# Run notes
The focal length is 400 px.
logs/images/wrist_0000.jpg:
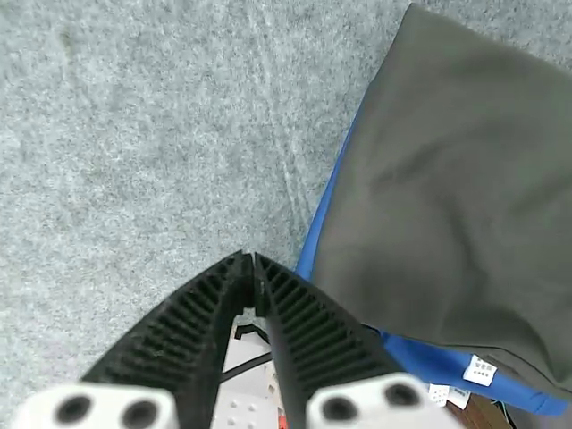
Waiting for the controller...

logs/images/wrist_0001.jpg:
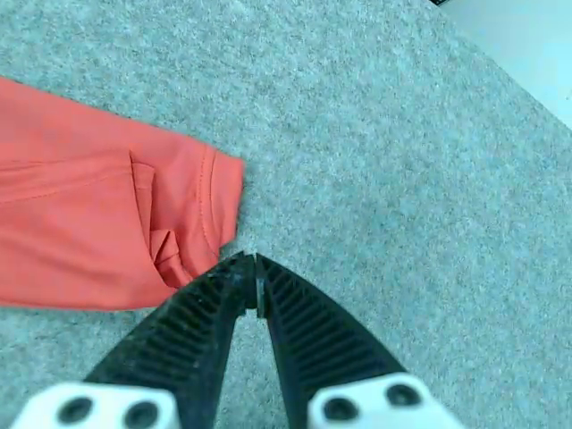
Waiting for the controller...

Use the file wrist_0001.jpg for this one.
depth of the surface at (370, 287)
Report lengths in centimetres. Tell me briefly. The camera is 30.4 centimetres from the surface at (370, 287).
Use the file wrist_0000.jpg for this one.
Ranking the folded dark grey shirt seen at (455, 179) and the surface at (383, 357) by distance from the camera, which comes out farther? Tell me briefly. The folded dark grey shirt seen at (455, 179) is the more distant one.
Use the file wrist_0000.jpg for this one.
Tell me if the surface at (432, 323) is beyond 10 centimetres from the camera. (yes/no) Yes.
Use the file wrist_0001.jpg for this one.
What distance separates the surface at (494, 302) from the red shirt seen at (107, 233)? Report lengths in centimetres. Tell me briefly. 30.8 centimetres
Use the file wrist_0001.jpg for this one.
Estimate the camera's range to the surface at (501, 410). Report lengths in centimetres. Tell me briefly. That's 34.4 centimetres.
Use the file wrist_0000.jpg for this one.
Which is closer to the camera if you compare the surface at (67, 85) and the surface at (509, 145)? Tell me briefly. the surface at (509, 145)
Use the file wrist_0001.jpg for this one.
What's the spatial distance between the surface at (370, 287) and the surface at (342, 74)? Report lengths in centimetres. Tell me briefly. Somewhere around 16.1 centimetres.
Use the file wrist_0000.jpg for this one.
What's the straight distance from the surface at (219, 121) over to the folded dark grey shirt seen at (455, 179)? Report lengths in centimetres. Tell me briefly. That's roughly 12.6 centimetres.
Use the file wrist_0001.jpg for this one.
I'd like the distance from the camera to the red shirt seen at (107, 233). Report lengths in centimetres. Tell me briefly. It's 24.1 centimetres away.
